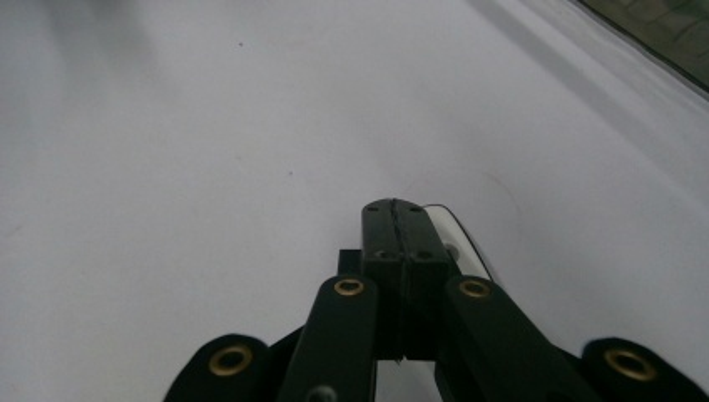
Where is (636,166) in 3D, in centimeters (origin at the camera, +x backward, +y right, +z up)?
(-11.4, 8.9, 1.1)

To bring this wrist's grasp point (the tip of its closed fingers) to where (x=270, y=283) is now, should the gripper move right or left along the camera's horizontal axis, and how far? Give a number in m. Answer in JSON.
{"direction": "left", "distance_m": 0.036}

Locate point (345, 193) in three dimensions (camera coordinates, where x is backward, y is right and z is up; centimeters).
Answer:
(-12.5, -0.3, 0.3)

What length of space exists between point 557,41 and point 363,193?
0.095 meters

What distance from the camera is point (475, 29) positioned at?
0.145m

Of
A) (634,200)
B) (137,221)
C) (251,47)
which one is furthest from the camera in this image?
(251,47)

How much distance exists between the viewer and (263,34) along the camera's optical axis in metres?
0.161

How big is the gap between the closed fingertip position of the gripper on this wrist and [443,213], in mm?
21

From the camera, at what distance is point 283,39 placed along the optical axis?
6.21 inches

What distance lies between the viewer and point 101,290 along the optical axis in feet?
0.405

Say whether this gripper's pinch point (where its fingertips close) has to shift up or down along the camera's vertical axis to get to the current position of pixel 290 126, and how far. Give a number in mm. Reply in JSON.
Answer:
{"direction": "up", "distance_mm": 37}

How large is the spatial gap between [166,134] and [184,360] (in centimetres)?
8.7

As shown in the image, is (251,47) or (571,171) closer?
(571,171)

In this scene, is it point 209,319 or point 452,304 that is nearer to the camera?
point 452,304

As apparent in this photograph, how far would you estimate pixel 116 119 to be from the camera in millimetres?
153

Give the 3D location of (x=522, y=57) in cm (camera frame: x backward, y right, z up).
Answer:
(-13.6, 6.4, 5.4)

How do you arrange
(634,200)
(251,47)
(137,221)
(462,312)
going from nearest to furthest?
(462,312), (634,200), (137,221), (251,47)

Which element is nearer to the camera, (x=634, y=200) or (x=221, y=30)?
(x=634, y=200)

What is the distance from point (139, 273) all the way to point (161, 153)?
48mm

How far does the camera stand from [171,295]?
119 millimetres

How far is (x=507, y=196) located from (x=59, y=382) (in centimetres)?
15.3

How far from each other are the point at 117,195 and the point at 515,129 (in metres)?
0.148

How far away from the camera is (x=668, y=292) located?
0.324ft

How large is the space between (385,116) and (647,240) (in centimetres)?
9.0

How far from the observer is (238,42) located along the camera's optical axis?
6.35 inches

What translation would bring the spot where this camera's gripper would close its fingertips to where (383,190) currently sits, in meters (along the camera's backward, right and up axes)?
(-0.011, 0.001, 0.012)

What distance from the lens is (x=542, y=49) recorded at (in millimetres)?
136
